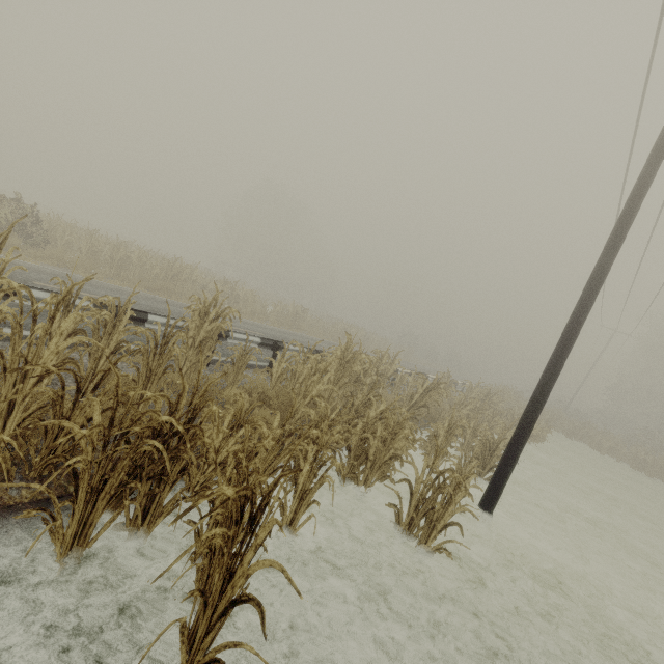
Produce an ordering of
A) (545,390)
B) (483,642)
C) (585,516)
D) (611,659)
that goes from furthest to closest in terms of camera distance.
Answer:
(585,516), (545,390), (611,659), (483,642)

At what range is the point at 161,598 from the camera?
2977mm

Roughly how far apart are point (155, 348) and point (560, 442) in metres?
30.6

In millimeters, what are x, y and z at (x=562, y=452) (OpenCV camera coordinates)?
(15416, 8072, 22172)

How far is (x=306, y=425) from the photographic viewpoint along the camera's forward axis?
164 inches

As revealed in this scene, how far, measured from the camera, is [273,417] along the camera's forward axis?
5605mm

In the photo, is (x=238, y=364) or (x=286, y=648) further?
(x=238, y=364)

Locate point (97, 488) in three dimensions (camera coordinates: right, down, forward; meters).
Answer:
(-1.95, 1.30, 2.76)

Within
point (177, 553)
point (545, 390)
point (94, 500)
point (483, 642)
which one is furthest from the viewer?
point (545, 390)

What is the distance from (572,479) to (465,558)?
44.6 feet

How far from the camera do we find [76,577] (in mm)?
2852

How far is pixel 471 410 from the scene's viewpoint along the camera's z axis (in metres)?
13.0

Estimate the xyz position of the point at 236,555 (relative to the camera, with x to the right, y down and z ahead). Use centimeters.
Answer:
(-64, 150, 222)

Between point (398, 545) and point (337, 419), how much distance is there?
2.08m

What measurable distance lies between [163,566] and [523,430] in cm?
641

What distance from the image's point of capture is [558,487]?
518 inches

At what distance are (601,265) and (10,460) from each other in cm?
913

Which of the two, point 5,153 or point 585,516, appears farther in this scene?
point 5,153

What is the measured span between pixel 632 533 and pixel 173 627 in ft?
47.9

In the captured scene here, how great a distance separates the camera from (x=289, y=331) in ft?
65.6

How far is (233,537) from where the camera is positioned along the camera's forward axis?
2117 mm

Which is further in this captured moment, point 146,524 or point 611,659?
point 611,659
